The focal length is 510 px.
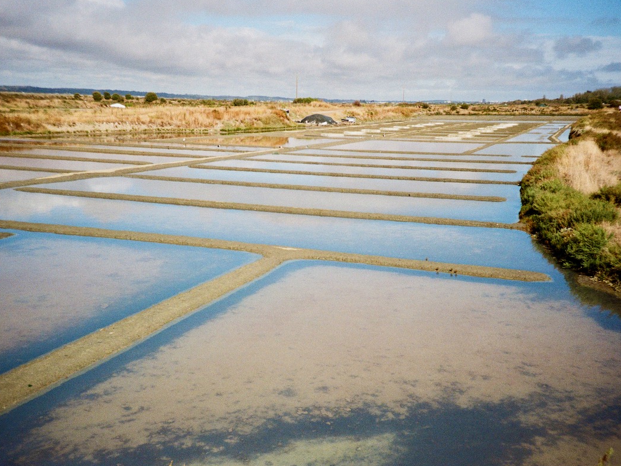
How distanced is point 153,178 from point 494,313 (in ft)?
38.9

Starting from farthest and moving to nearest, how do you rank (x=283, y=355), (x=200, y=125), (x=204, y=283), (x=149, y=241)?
(x=200, y=125) > (x=149, y=241) > (x=204, y=283) > (x=283, y=355)

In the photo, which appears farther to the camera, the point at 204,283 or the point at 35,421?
the point at 204,283

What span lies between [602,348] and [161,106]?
78370 millimetres

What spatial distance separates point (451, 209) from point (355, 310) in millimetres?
6812

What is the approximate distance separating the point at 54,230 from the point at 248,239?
11.4ft

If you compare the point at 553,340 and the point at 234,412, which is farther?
the point at 553,340

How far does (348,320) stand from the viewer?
18.5ft

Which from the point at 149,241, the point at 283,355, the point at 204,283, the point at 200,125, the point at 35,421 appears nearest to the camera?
the point at 35,421

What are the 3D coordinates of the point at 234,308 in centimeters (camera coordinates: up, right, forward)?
(-88, -90, 600)

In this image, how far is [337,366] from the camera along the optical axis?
15.1ft

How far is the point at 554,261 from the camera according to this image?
8158 mm

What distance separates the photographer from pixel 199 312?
5.87 m

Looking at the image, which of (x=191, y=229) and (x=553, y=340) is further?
(x=191, y=229)

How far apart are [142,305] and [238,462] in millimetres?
3115

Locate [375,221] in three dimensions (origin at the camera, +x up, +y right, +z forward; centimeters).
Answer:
(24, 136, 1062)

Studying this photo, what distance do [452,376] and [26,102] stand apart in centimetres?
7866

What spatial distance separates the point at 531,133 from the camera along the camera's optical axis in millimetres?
38419

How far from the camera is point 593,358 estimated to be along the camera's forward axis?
16.2 ft

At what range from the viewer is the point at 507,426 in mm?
3803

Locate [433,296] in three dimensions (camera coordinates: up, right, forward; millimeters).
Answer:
(-802, 1553, 6436)

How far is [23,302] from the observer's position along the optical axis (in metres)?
5.97

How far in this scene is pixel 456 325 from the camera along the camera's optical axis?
18.3ft
